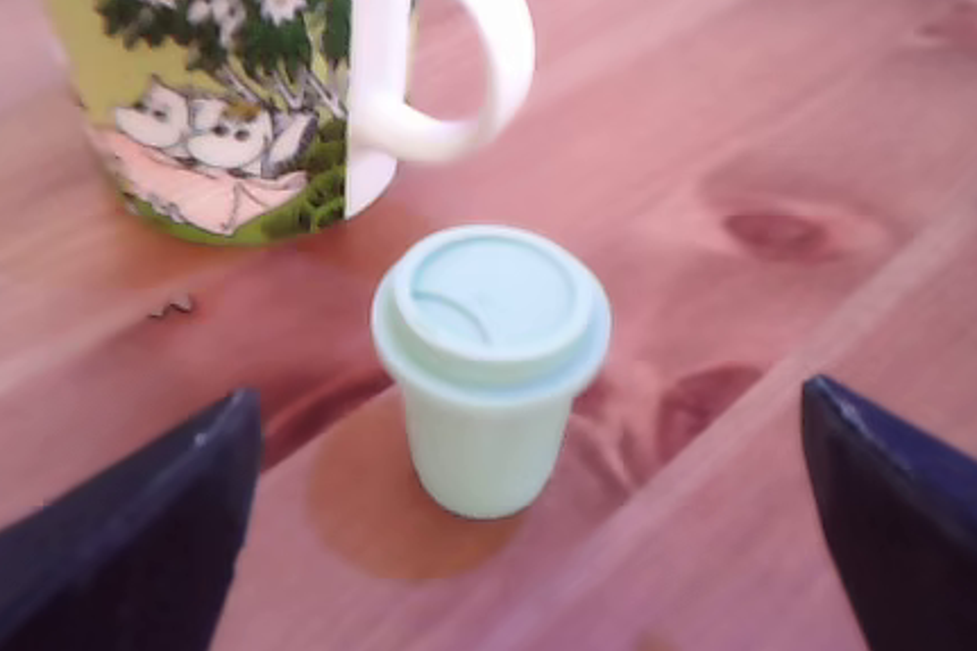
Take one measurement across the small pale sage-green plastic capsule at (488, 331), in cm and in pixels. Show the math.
Physical size ≈ 4.5 cm
Edge pixels: (419, 476), (534, 235)
Apparent size = √((534 − 419)² + (476 − 235)²) = 267 px
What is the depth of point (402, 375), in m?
0.148
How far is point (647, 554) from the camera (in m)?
0.169
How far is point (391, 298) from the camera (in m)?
0.157
